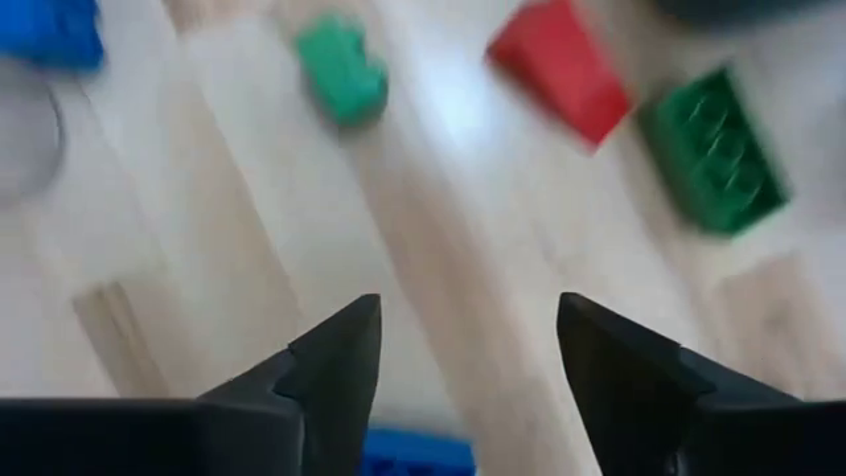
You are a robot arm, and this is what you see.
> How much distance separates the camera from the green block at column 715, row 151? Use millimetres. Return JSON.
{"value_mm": 172}
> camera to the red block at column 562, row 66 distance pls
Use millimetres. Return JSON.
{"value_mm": 165}
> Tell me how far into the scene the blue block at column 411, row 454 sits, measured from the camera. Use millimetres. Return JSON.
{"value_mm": 164}
